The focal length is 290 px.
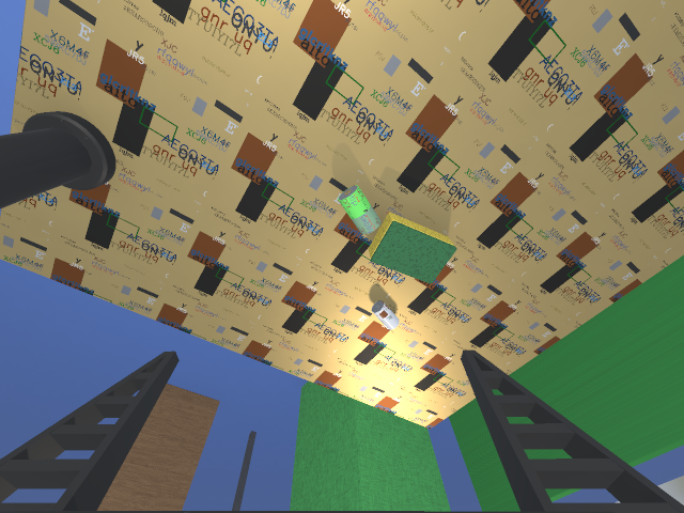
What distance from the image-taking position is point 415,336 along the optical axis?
1.800 ft

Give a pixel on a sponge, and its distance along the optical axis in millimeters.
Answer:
[410,248], 407 millimeters

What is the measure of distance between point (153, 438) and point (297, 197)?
6.288ft

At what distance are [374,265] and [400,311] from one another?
0.112m

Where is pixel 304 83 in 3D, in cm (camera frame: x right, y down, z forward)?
(-4.4, -20.0, 33.3)

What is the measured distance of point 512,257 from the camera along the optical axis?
1.525 feet

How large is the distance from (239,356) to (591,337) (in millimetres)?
1687

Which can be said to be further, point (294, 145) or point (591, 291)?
point (591, 291)

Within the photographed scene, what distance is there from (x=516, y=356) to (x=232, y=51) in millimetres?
699

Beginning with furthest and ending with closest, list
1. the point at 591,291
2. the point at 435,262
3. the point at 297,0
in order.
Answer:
the point at 591,291 → the point at 435,262 → the point at 297,0

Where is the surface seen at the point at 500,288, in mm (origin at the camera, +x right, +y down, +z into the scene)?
(274, 55, 496)

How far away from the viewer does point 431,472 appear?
1.318 m

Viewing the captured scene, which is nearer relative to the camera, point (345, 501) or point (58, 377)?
point (345, 501)

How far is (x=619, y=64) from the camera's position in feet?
1.096

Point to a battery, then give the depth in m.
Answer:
(359, 210), 0.379 m

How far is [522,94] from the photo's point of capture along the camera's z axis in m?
0.346

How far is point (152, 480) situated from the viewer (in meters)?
1.482

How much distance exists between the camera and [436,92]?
342 millimetres

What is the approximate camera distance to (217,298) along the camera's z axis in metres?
0.487
